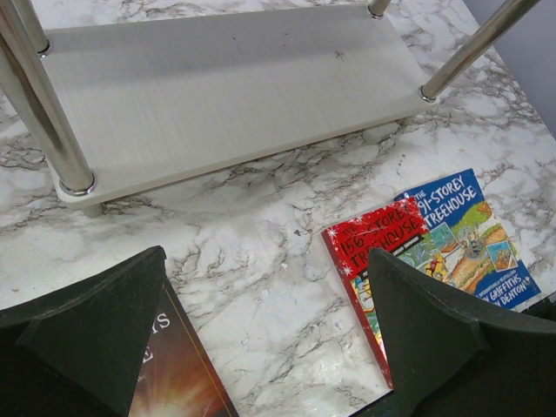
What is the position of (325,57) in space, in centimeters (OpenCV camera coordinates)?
(6.5, -20.5, 46.2)

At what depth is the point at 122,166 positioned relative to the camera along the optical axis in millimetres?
328

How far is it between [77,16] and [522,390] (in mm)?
577

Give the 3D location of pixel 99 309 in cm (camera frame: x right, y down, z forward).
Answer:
(-5.0, 2.8, 9.5)

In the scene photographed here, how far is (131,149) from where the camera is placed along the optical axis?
1.107 feet

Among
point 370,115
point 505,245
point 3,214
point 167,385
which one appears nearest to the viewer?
point 167,385

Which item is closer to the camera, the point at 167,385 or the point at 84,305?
the point at 84,305

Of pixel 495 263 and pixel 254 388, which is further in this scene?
pixel 495 263

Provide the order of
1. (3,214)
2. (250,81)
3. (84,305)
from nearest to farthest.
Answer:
(84,305)
(3,214)
(250,81)

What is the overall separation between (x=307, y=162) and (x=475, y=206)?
0.255m

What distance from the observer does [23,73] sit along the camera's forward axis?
18.3 cm

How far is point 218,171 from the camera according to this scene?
0.427m

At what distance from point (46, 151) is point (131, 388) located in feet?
0.684

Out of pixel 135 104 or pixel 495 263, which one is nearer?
pixel 135 104

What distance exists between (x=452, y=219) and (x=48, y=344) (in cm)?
49.5

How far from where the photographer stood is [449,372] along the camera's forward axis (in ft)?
0.254

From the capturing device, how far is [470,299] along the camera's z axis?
8.8cm

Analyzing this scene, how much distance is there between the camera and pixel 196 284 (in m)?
0.369

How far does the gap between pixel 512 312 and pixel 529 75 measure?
82.6 centimetres

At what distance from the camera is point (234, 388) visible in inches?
13.47

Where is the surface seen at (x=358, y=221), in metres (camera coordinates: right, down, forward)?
(0.102, 0.016, 0.428)

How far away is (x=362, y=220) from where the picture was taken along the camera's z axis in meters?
0.429

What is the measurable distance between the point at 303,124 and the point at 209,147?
11.8 cm
